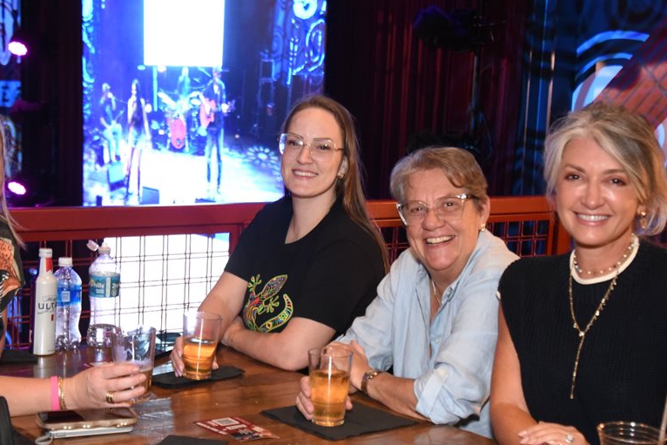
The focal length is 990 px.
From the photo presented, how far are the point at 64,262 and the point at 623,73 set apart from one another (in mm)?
3633

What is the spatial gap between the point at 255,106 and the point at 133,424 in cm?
496

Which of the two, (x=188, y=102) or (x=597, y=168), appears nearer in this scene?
(x=597, y=168)

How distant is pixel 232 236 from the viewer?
359 cm

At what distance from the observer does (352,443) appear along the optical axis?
6.61 feet

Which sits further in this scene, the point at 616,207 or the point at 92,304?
the point at 92,304

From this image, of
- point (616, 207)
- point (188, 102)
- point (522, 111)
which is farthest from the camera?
point (188, 102)

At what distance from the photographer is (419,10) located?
6.07 m

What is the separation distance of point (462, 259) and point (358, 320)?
0.39m

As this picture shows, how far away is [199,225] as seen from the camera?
3.48 m

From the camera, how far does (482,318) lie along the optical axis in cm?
236

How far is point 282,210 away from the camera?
10.5ft

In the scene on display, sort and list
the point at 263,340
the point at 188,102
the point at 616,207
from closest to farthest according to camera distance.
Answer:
the point at 616,207, the point at 263,340, the point at 188,102

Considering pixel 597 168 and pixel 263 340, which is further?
pixel 263 340

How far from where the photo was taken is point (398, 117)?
245 inches

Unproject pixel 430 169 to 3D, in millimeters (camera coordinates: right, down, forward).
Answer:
(244, -133, 2503)

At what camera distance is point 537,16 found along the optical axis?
18.2ft

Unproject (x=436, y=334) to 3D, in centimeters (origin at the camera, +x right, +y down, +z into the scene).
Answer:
(27, 29, 256)

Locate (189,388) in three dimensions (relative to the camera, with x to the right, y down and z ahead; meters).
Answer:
(-0.35, 0.40, 2.38)

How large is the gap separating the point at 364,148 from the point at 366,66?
0.52m

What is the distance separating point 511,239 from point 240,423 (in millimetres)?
2509

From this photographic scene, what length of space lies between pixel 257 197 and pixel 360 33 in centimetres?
135

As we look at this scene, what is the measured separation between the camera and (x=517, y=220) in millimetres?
4323
